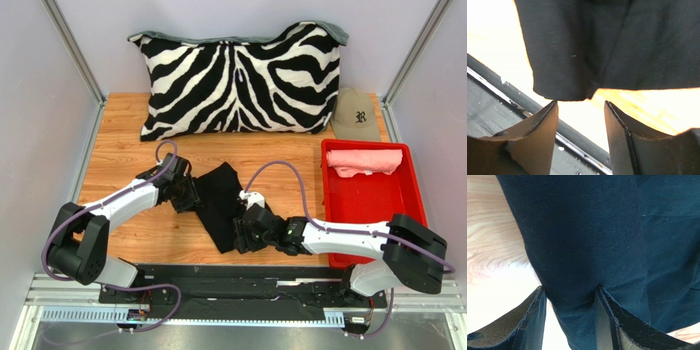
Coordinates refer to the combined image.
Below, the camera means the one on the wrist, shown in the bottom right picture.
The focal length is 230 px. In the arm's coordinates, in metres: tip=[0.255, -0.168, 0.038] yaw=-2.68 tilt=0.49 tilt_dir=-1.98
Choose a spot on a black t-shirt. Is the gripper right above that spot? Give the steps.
Black t-shirt: pixel (592, 212)
Spot straight below the gripper: (568, 288)
Error right in the image ~ 0.014 m
Error up in the image ~ 0.051 m
Image right, in the arm's axes = (cos(yaw), sin(yaw)) = (cos(-2.68), sin(-2.68)) = (-0.895, -0.445)
Image up, in the arm's axes = (-sin(yaw), cos(yaw)) = (0.445, -0.895)
Move = error right * image right + error up * image up = 0.014 * (-0.895, -0.445) + 0.051 * (0.445, -0.895) = (0.010, -0.052) m
Target = tip + move = (0.255, -0.168) + (0.010, -0.052) = (0.265, -0.220) m
Length of the move = sqrt(0.010**2 + (-0.052)**2) = 0.053 m
Lined up (within 0.02 m)? 0.053 >= 0.02, so no
